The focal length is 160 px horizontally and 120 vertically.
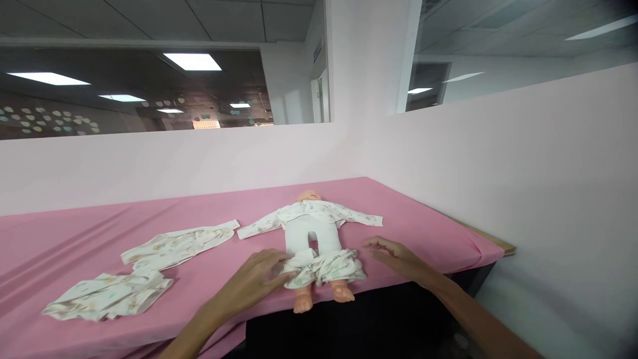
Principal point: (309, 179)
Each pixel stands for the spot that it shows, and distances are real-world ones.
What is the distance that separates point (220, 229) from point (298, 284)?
405mm

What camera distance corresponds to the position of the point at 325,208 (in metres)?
0.556

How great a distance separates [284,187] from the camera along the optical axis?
3.444 ft

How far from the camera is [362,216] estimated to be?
0.563 meters

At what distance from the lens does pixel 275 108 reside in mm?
2008

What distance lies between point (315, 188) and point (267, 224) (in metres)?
0.485

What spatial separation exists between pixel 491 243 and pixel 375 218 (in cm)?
30.4

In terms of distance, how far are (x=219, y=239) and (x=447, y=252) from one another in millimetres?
677

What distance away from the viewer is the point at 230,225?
61.9cm

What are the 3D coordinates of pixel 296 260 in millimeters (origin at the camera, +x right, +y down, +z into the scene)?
(-27, 232, 342)

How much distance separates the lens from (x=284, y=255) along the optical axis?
326 mm

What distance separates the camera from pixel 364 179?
1.059 metres

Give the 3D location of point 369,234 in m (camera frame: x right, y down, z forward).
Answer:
(0.197, 0.236, 0.511)

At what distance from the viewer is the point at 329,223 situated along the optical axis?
1.546ft

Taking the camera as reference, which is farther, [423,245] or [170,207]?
[170,207]

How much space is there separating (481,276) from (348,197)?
1.790 feet

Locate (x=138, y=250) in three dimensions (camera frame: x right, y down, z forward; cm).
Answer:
(-52.5, 29.1, 49.2)

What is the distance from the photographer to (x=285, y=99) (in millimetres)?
1936

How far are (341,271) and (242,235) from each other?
36.4cm
